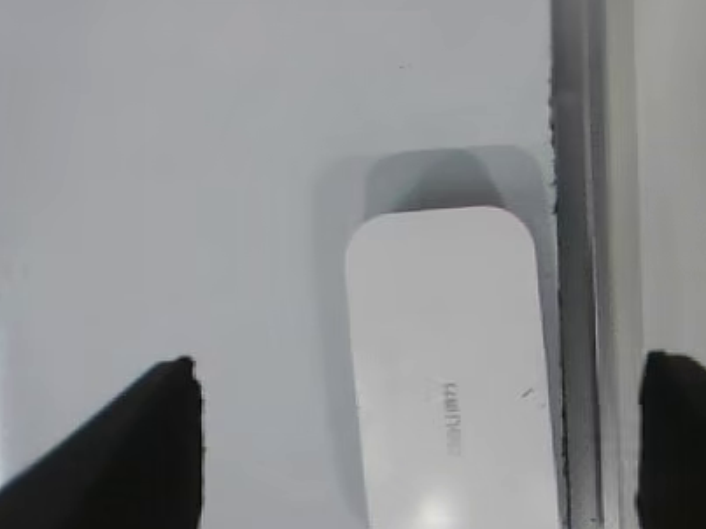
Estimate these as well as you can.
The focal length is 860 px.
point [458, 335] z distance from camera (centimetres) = 27.1
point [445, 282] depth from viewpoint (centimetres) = 27.1
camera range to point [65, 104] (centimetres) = 31.6
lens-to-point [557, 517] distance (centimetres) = 27.3
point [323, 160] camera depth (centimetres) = 30.2
